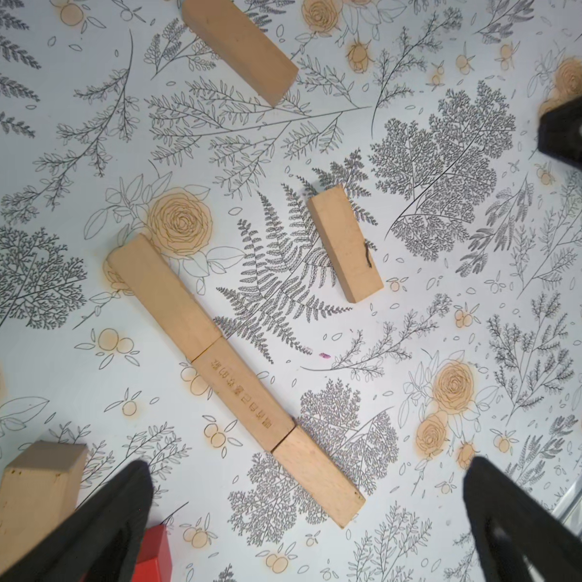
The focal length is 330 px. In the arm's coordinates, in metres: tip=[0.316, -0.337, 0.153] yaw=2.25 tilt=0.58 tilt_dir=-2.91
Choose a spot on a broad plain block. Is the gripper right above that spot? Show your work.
Broad plain block: at (299, 455)
Spot straight below the gripper: (252, 383)
Gap right in the image ≈ 0.033 m
Gap up in the image ≈ -0.047 m
Image right, in the arm's axes = (cos(yaw), sin(yaw)) = (cos(2.25), sin(2.25)) = (-0.628, 0.778)
Image up, in the arm's axes = (-sin(yaw), cos(yaw)) = (-0.778, -0.628)
Move = gap right × image right + gap up × image up = 0.033 × (-0.628, 0.778) + (-0.047) × (-0.778, -0.628) = (0.016, 0.055) m
New position = tip + move = (0.316, -0.337) + (0.016, 0.055) = (0.332, -0.282) m
Length of the move = √(0.016² + 0.055²) = 0.057 m
Lined up (within 0.02 m)? 0.057 ≥ 0.02, so no
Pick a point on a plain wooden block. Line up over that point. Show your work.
Plain wooden block: at (216, 19)
Spot straight below the gripper: (252, 383)
Gap right in the image ≈ -0.025 m
Gap up in the image ≈ 0.213 m
Image right, in the arm's axes = (cos(yaw), sin(yaw)) = (cos(2.25), sin(2.25)) = (-0.628, 0.778)
Image up, in the arm's axes = (-sin(yaw), cos(yaw)) = (-0.778, -0.628)
Move = gap right × image right + gap up × image up = -0.025 × (-0.628, 0.778) + 0.213 × (-0.778, -0.628) = (-0.150, -0.153) m
New position = tip + move = (0.316, -0.337) + (-0.150, -0.153) = (0.166, -0.490) m
Length of the move = √((-0.150)² + (-0.153)²) = 0.214 m
Already lined up (within 0.02 m)? 0.214 ≥ 0.02, so no
